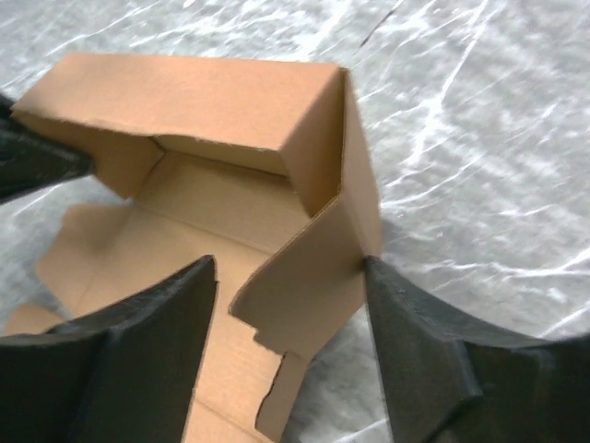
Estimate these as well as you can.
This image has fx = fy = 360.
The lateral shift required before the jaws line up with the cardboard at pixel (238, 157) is 3.8 cm left.
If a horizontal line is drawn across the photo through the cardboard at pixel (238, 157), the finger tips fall below it.
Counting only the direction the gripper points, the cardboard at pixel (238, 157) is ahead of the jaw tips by 10.3 cm.
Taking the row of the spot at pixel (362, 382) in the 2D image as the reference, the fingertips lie above it.
